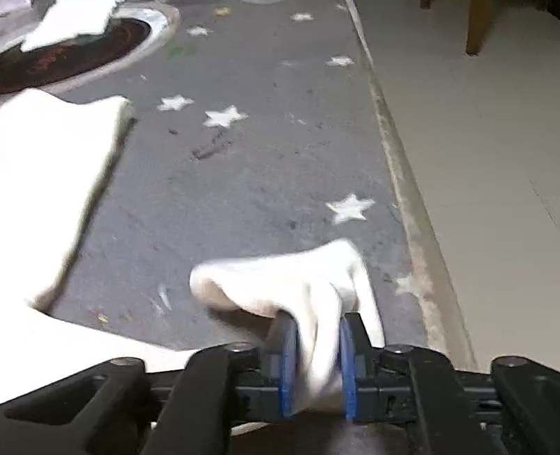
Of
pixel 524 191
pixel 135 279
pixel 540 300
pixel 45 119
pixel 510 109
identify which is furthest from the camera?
pixel 510 109

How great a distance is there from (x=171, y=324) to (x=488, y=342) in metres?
0.89

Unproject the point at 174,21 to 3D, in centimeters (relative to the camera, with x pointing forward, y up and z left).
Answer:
(56.3, 23.8, 12.6)

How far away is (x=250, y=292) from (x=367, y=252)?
0.326 feet

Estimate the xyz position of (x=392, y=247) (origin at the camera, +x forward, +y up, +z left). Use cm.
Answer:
(24.7, -1.0, -5.4)

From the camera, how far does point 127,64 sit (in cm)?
46.6

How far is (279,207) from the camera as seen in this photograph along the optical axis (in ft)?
0.91

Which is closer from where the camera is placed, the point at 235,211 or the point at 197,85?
the point at 235,211

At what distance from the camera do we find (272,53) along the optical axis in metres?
0.45

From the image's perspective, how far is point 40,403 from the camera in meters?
0.07

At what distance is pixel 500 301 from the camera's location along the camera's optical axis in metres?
1.03

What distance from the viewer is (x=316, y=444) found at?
0.546 ft

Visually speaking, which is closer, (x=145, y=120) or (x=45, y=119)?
(x=45, y=119)

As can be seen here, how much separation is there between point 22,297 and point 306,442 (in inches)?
5.74

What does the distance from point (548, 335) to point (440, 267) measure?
0.87 metres

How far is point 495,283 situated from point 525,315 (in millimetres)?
108

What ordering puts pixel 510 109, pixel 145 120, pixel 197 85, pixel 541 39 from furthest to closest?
pixel 541 39
pixel 510 109
pixel 197 85
pixel 145 120

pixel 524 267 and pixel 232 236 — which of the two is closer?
pixel 232 236

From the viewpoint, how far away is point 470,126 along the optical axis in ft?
5.27

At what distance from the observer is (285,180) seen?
29.7 centimetres

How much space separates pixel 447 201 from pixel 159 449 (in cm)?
133.3

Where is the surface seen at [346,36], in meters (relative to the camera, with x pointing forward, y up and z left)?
(0.474, 0.185, -0.063)

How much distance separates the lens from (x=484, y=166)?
1.43m
